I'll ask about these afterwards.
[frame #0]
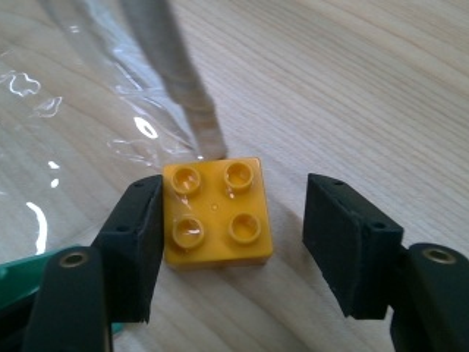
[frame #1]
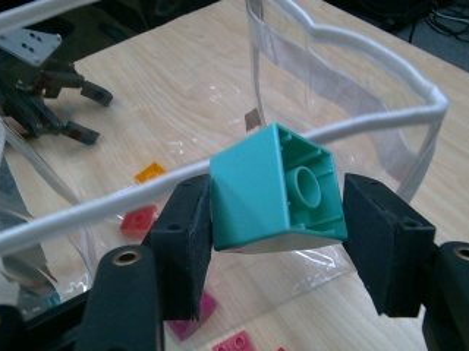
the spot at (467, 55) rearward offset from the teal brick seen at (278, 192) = 1370mm
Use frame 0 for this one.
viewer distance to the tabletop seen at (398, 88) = 137mm
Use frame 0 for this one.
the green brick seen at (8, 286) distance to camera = 82mm
